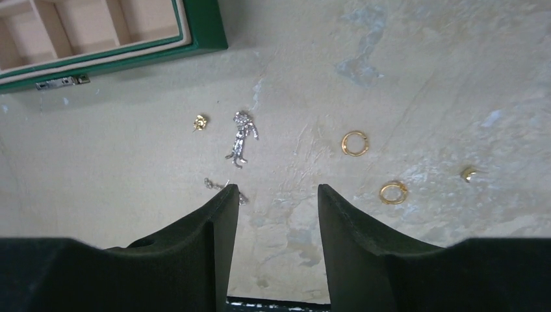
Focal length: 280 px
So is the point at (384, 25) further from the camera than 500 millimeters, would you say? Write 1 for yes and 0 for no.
0
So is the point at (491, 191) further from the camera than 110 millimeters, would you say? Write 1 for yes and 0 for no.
1
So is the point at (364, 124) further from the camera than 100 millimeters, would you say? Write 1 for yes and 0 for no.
1
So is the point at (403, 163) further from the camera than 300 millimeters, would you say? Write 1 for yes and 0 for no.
0
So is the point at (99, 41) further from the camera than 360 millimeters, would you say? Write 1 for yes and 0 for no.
0
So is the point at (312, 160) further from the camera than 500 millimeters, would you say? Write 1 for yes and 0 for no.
0
